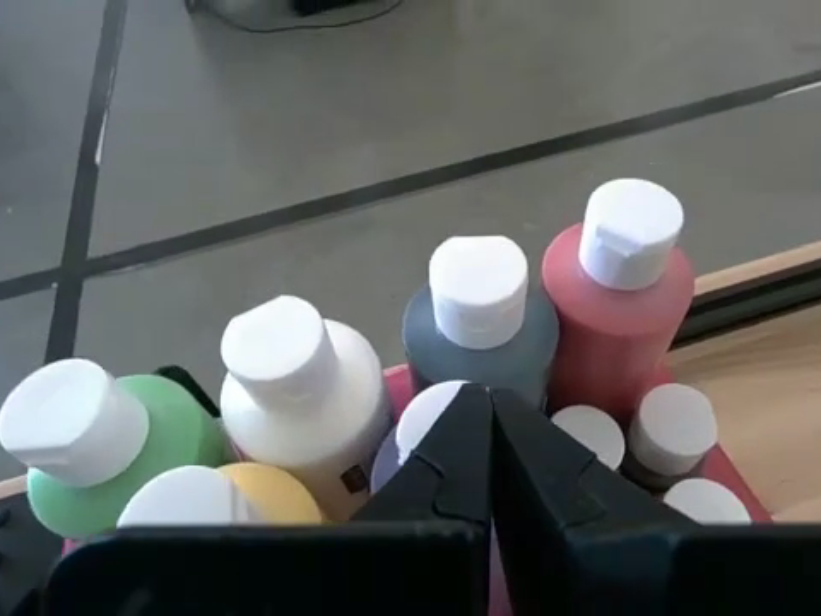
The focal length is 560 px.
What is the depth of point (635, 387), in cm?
19.7
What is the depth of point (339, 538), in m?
0.035
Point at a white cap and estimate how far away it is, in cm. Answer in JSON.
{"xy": [72, 418], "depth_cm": 13.4}
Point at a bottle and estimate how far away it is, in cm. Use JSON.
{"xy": [614, 266], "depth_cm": 16.4}
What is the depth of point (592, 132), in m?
1.726
